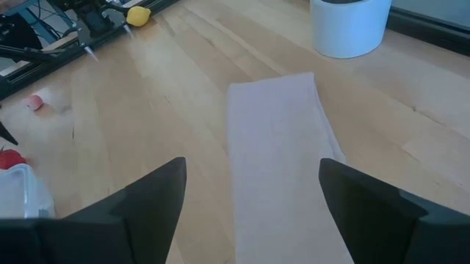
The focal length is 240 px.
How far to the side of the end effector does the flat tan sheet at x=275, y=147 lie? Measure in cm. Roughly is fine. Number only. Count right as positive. 3
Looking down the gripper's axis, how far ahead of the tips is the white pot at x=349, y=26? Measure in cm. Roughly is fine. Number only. 22
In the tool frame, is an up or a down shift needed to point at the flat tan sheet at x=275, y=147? down
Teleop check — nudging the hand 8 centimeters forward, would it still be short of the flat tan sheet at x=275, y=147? yes
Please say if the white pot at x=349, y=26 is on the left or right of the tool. right
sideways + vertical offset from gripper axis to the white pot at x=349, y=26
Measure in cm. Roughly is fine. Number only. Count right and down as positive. 12, -7
